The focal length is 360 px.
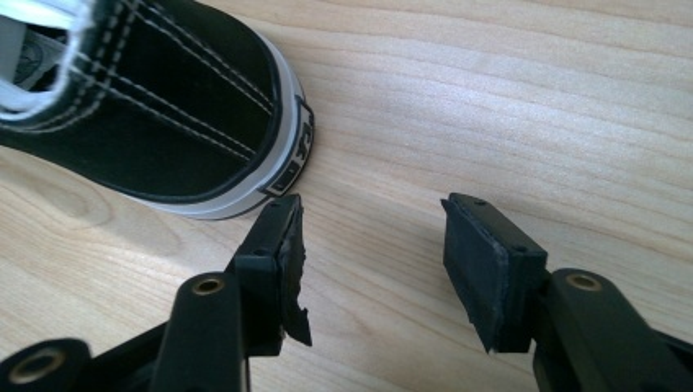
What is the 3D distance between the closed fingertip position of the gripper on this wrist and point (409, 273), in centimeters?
2.6

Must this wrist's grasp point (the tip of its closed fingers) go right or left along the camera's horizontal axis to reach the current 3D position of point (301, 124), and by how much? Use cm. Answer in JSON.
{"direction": "left", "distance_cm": 2.3}

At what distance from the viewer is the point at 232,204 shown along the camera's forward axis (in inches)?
4.47

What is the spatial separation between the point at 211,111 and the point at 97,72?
25 mm

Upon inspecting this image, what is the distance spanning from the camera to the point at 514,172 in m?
0.12

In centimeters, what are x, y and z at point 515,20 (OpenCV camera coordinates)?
(6.2, -6.4, 12.9)

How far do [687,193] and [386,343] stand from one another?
10.6 centimetres

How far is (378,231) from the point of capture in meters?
0.13

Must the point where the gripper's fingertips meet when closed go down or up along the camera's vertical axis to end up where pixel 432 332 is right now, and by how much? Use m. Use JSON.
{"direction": "down", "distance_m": 0.039}

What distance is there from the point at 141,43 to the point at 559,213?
0.12 meters

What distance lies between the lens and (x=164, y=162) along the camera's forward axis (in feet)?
0.29

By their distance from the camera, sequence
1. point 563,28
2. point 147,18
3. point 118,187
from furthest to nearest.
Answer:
point 563,28, point 118,187, point 147,18

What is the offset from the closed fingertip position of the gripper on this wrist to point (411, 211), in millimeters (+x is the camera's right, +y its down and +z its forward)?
(14, -1, 13)

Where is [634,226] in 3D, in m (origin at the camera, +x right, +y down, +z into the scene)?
(0.091, 0.010, 0.112)

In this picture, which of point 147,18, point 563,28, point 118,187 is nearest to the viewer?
point 147,18

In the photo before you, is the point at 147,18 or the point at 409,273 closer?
the point at 147,18

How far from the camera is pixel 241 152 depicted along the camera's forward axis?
98 mm

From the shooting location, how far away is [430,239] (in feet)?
0.40

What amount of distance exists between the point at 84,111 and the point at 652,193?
0.506 feet

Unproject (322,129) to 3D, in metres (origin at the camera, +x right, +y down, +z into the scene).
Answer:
(-0.009, -0.025, 0.137)

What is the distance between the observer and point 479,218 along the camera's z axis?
8.0 cm

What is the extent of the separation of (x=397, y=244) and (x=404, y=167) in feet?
0.09

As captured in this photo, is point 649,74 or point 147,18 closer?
point 147,18

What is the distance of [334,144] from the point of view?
0.14 metres

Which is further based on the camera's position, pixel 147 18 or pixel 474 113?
pixel 474 113

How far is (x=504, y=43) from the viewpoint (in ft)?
0.42
